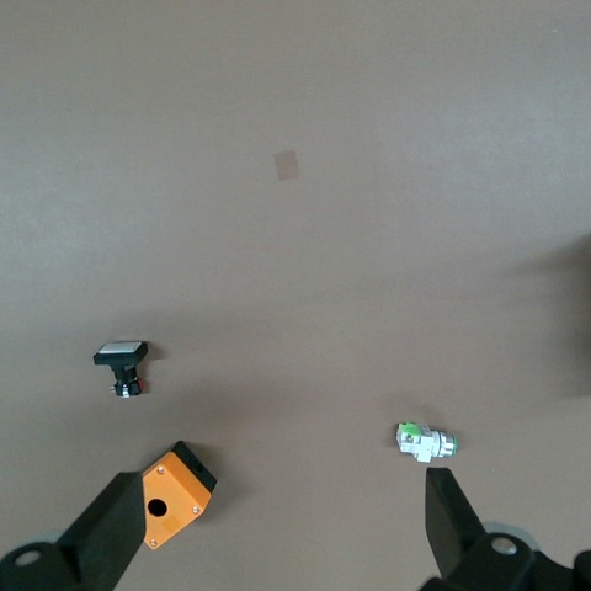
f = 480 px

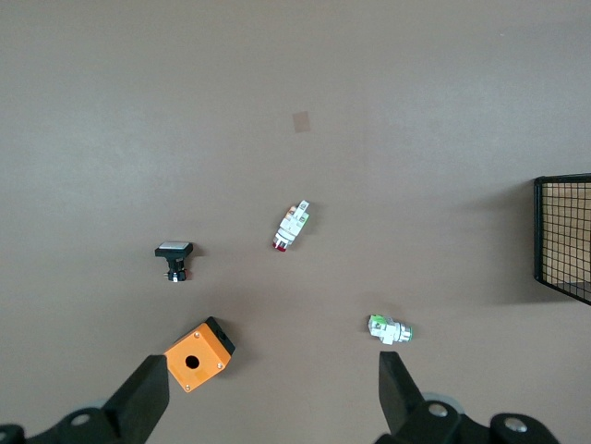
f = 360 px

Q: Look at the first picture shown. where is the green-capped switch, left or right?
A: right
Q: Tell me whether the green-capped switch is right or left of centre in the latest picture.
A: right
